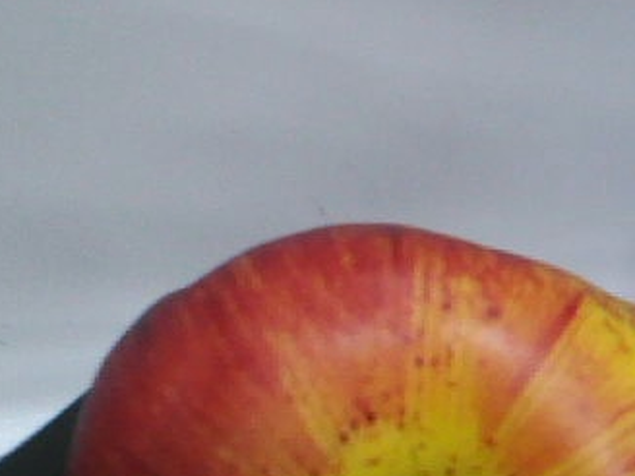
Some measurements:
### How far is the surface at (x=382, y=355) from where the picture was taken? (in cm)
8.2 cm

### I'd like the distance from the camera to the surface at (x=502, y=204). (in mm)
249 mm

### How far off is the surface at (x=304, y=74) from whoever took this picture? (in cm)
22.6 cm

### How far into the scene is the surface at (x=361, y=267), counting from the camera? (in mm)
86 mm

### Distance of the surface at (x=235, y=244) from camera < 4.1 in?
no

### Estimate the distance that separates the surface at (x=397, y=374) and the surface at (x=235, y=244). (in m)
0.179 m

